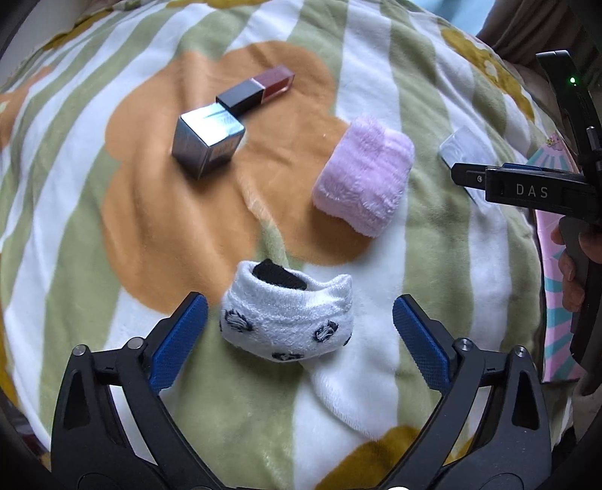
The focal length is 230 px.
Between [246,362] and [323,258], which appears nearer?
[246,362]

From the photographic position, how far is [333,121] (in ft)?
0.609

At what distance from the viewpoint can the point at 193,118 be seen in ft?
0.425

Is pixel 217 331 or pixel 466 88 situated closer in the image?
pixel 217 331

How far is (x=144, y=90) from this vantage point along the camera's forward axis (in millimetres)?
171

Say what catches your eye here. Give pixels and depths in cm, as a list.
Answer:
- dark red lipstick (258, 91): 17.5 cm
- folded pink fluffy cloth (363, 175): 12.9 cm
- silver-blue box (207, 141): 12.9 cm

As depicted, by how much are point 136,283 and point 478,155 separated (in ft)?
1.126

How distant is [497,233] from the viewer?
0.566 ft

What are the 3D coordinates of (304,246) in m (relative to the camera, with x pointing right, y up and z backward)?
(0.002, -0.010, -0.144)

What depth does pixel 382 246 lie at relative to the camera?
15.1cm

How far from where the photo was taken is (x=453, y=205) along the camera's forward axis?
17.1 cm

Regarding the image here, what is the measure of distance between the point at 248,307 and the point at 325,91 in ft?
0.683

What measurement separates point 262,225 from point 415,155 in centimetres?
14.8

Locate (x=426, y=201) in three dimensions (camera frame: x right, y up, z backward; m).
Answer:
(0.101, 0.024, -0.168)

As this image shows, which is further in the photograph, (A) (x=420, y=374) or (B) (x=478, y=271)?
(B) (x=478, y=271)

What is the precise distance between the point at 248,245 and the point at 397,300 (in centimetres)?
8.8

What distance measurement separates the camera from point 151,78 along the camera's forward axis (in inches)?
7.01

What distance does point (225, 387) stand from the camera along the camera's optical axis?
0.323ft
